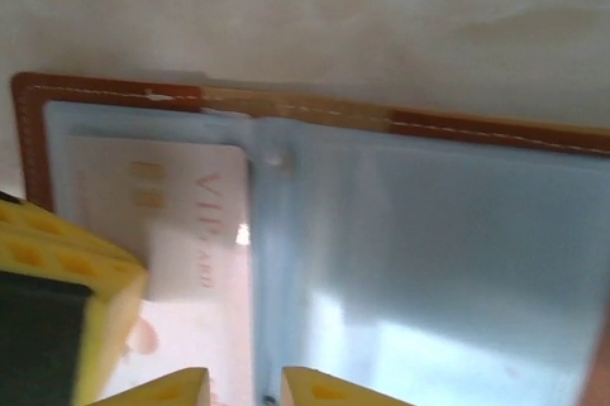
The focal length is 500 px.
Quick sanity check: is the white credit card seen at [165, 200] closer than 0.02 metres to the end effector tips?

Nope

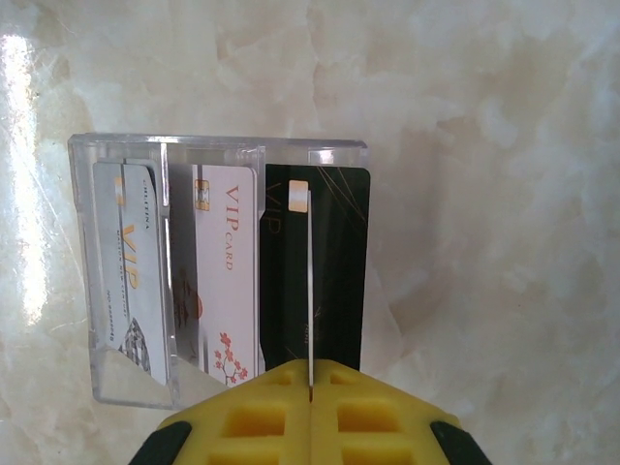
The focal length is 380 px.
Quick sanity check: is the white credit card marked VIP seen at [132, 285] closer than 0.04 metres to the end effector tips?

Nope

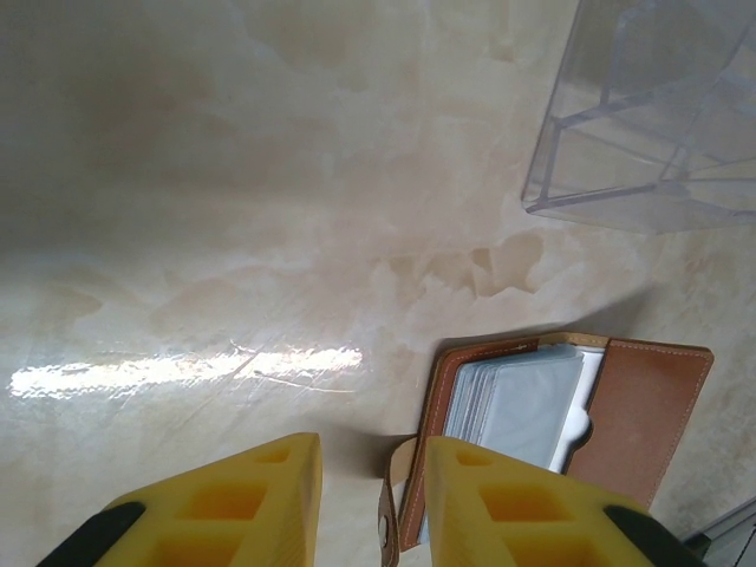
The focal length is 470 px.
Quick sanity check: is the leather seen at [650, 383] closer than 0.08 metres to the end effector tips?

Nope

